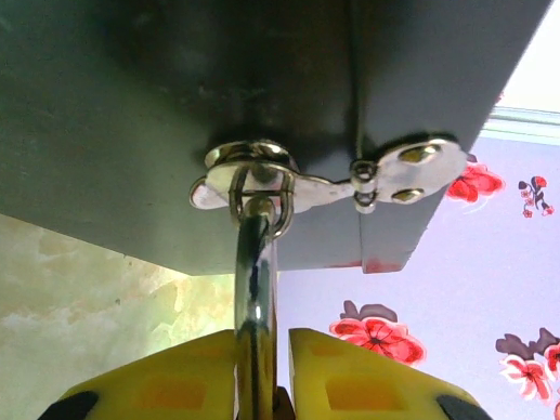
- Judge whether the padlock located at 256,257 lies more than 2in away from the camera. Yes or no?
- yes
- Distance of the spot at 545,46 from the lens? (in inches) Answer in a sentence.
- It's 22in away.
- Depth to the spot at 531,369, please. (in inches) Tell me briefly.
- Approximately 21in.
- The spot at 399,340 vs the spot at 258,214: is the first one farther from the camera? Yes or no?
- yes
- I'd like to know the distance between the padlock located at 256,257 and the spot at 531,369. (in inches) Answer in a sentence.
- My estimate is 24in.
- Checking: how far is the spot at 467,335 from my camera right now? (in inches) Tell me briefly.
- Depth: 22in.
